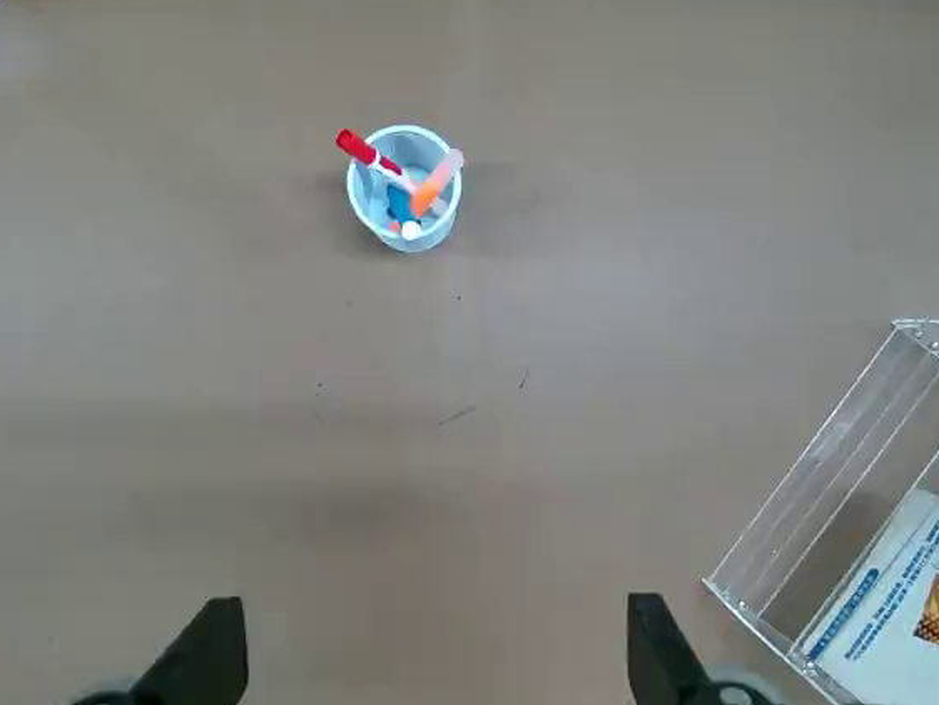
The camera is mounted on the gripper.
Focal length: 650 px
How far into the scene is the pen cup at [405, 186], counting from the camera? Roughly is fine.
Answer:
Close to 0.53 m.
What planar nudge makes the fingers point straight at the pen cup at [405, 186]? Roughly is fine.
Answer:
It needs 0.05 m to the left and 0.16 m up.
